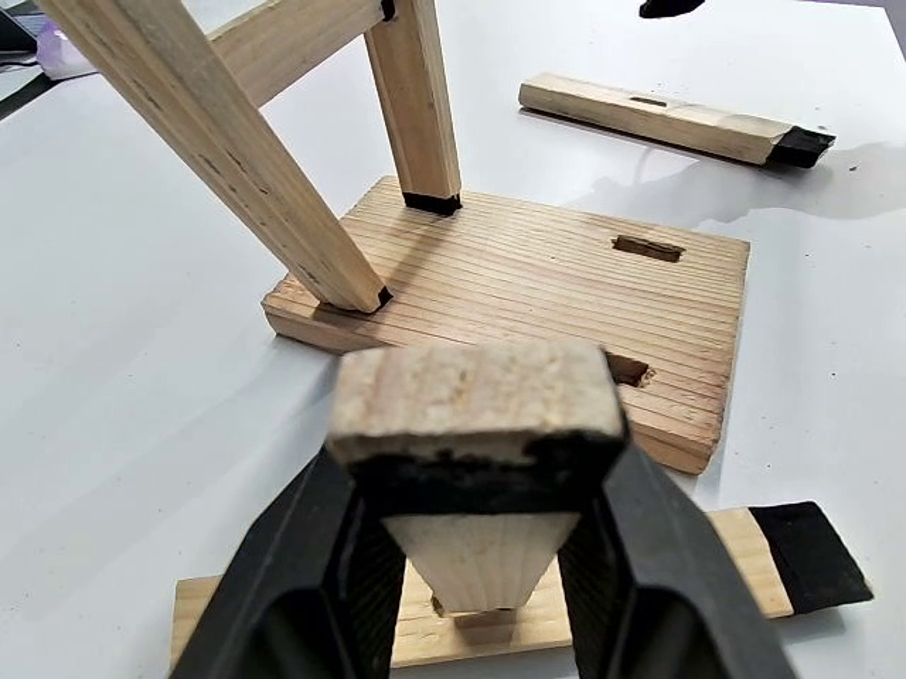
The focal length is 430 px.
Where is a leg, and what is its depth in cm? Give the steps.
Location: (404, 45)
Edge pixels: (383, 113), (448, 103)
Apparent size = √((448 − 383)² + (113 − 103)²) = 66 px
Real size ≈ 3.6 cm
Depth = focal length × real size ÷ apparent size = 430 × 3.6 ÷ 66 = 23.5 cm
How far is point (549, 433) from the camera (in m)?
0.050
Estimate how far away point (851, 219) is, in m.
0.270
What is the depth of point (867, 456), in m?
0.182
